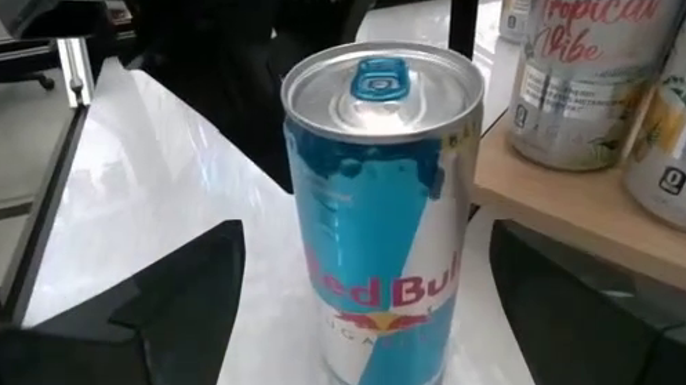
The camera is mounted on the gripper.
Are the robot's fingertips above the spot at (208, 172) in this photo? no
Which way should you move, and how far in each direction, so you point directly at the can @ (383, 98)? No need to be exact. 0 cm right / 3 cm up
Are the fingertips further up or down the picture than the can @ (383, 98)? down
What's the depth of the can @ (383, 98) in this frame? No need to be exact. about 11 cm
